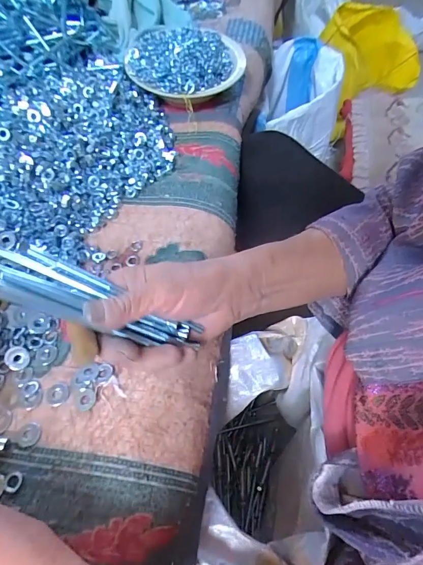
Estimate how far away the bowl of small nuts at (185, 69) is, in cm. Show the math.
Edges: (123, 63), (246, 63)
Actual span ≈ 18.1 cm
Span in the image = 246 − 123 = 123 px
Focal length ≈ 360 px
Depth = focal length × actual span / span in the image = 360 × 18.1 / 123 = 53.0 cm
